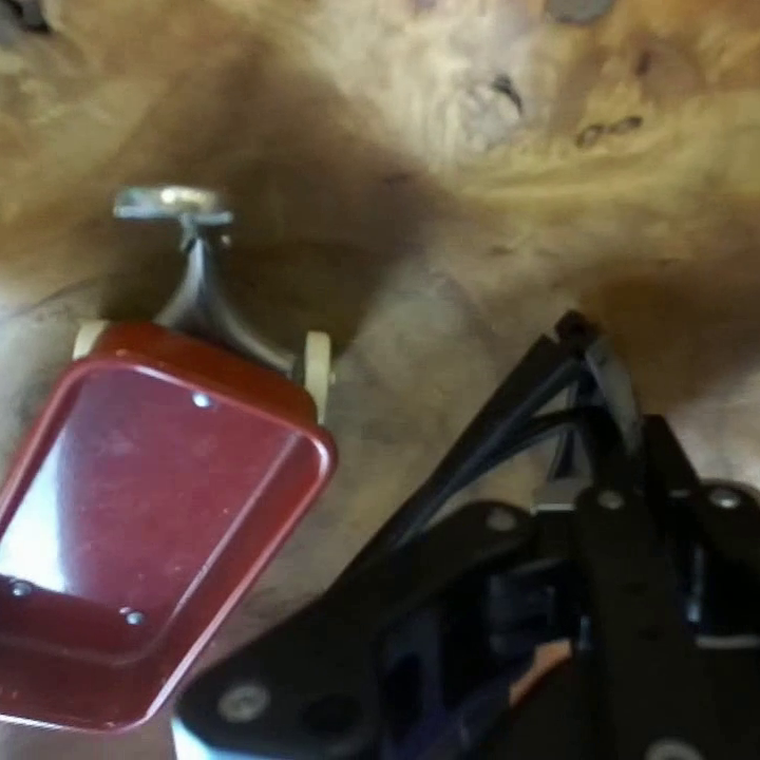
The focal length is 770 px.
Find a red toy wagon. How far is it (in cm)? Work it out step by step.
Location: (140, 518)
Endpoints: (30, 430), (282, 541)
Size in pixels = √((282 - 30)² + (541 - 430)²) = 275 px
Actual size ≈ 5.1 cm
Depth = focal length · actual size / size in pixels = 770 · 5.1 / 275 = 14.3 cm
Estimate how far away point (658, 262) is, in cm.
15.3
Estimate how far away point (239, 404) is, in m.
0.14
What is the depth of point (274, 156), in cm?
14.0
